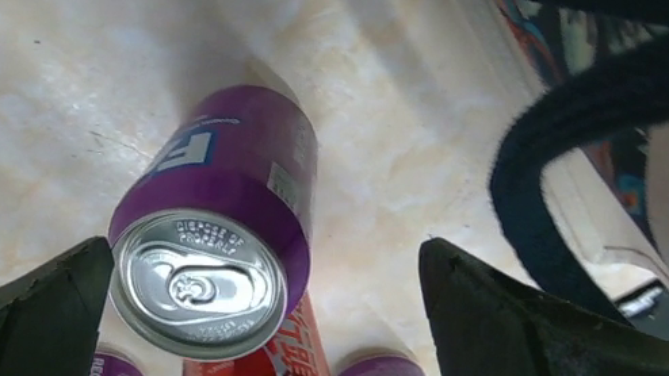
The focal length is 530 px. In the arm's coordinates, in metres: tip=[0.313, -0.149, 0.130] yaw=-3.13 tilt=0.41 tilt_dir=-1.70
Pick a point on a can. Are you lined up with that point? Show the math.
Can: pixel (209, 234)
Going straight down, the gripper lands at: (266, 252)
Error right in the picture: about -0.016 m
Error up in the picture: about 0.004 m
Picture right, in the arm's axes = (cos(yaw), sin(yaw)) = (cos(-3.13), sin(-3.13)) = (-1.000, -0.012)
Picture up, in the arm's axes = (-sin(yaw), cos(yaw)) = (0.012, -1.000)
Move = error right * picture right + error up * picture up = -0.016 * (-1.000, -0.012) + 0.004 * (0.012, -1.000) = (0.016, -0.004) m
Target = tip + move = (0.313, -0.149) + (0.016, -0.004) = (0.329, -0.153) m
Length of the move = sqrt(0.016^2 + (-0.004)^2) = 0.016 m
Lined up (within 0.02 m)? 0.016 < 0.02, so yes
